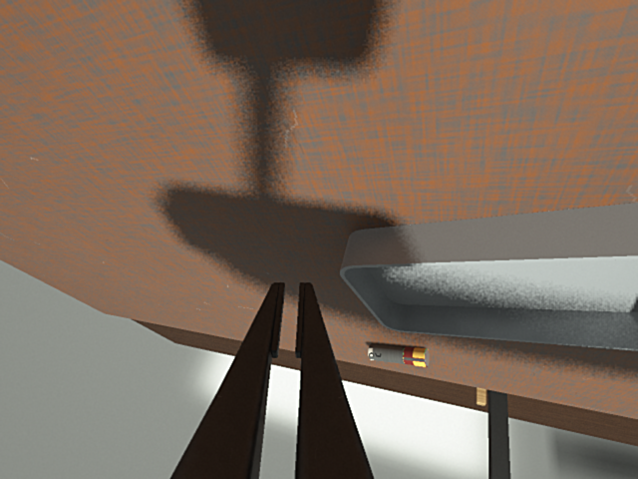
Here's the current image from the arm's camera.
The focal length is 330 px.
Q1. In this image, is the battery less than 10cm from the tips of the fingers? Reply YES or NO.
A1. NO

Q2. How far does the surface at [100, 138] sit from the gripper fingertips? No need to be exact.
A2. 12cm

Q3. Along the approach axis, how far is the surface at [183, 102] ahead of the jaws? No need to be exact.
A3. 4cm

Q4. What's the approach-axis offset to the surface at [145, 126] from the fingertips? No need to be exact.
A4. 5cm

